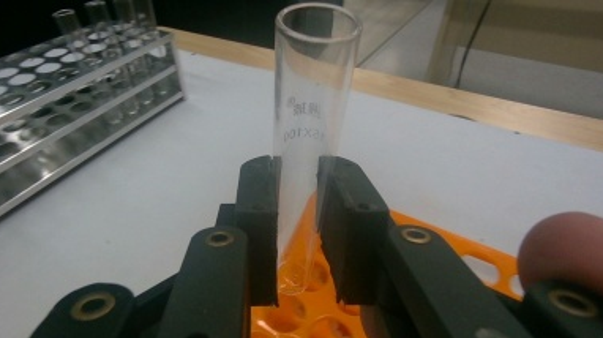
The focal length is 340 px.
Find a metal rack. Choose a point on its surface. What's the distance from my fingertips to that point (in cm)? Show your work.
Where the fingertips would meet: pixel (299, 209), depth ≈ 11.2 cm
Metal rack: pixel (37, 108), depth ≈ 25.3 cm
Forward = object depth - fingertip depth = 25.3 - 11.2 = 14.1 cm
Right of the fingertips ≈ -18.4 cm
Down from the fingertips ≈ -6.7 cm
Straight-line distance = √(forward² + right² + down²) = √(14.1² + (-18.4)² + (-6.7)²) = 24.1 cm
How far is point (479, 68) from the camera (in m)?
1.48
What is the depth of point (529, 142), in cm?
30.8
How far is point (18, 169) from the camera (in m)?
0.26
